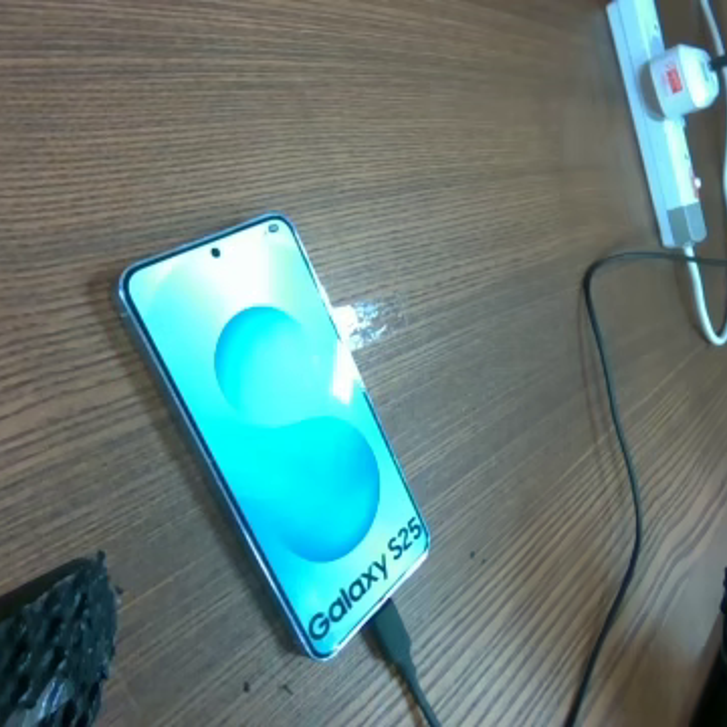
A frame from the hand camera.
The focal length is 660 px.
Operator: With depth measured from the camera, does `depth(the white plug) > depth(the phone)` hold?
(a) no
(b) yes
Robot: (b) yes
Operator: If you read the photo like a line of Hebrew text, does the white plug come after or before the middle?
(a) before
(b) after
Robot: (a) before
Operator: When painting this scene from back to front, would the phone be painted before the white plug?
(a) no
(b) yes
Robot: (a) no
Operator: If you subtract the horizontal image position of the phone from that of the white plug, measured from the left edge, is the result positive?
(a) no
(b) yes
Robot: (b) yes
